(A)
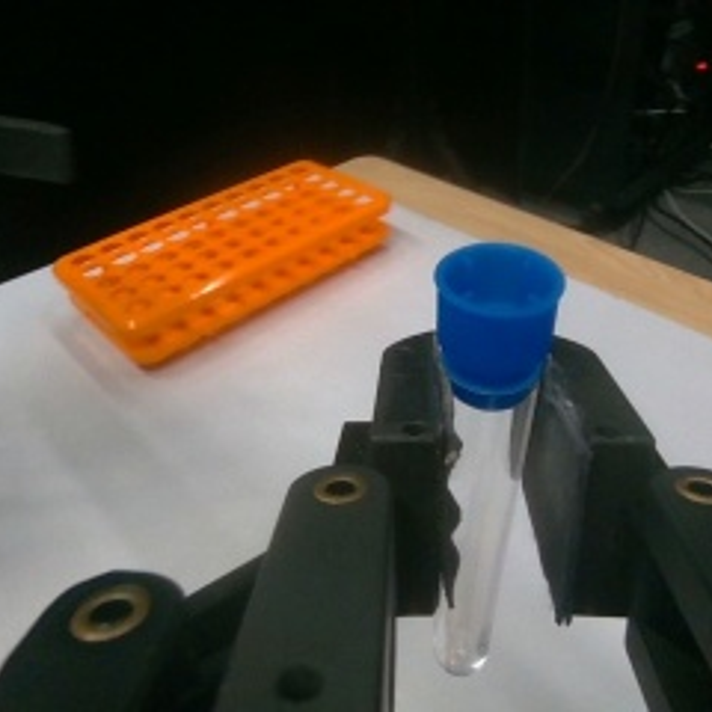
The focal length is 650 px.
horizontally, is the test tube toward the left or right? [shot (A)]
right
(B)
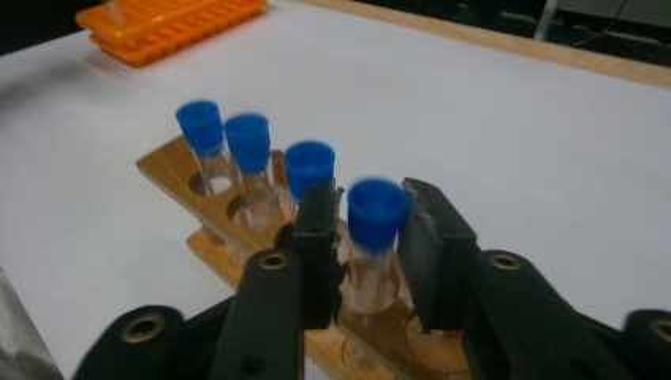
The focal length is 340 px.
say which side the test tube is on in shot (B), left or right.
left
